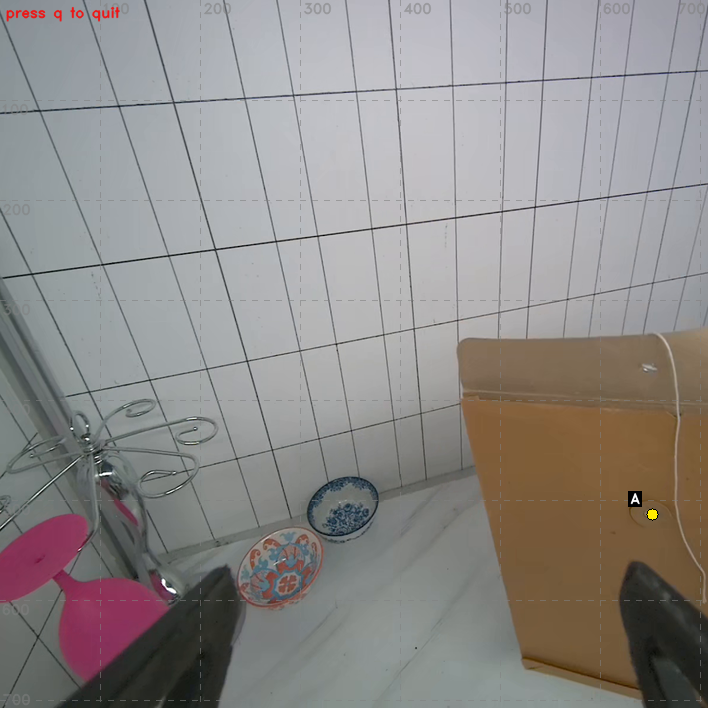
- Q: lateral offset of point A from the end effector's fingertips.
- It's 153 mm to the right.
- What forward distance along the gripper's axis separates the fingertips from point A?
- 122 mm.
